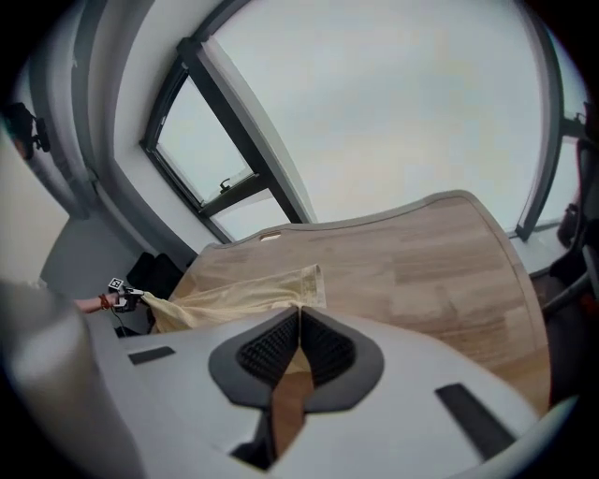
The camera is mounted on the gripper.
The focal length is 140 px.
**Question:** What's the camera's distance to the point at <208, 210> in mm? Answer in JSON.
**Answer:** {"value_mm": 1127}

**Question:** Report the depth difference of the point at <171, 202> with respect to the point at <371, 257>. Use mm. Answer in JSON.
**Answer:** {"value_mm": 671}

**Question:** distance from the point at <349, 243> to the point at <171, 202> in mm? Answer in JSON.
**Answer:** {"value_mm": 1409}

**Question:** how far away is the point at <285, 182> from the camera in this shot
Use mm. Answer in JSON.
**Answer:** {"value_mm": 744}

**Question:** Depth estimate for the point at <349, 243>, please. Use mm. Answer in JSON.
**Answer:** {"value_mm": 344}

